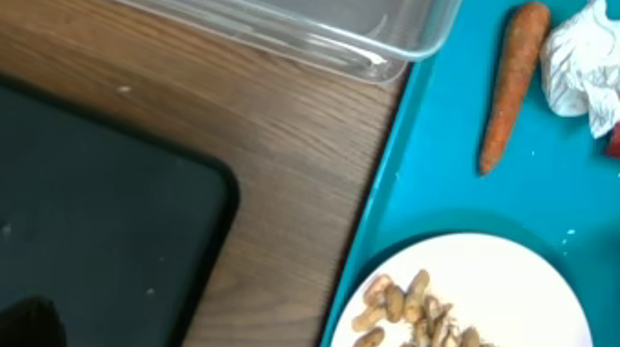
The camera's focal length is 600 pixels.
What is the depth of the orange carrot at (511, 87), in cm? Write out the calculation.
True size ≈ 12.2 cm
Endpoints: (488, 172), (534, 3)
Size in the image = √((534 - 488)² + (172 - 3)²) = 175 px
Distance from the camera = focal length × true size / size in the image = 600 × 12.2 / 175 = 41.8 cm
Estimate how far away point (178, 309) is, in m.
0.39
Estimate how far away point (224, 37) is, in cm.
40.6
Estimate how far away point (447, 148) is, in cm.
42.4
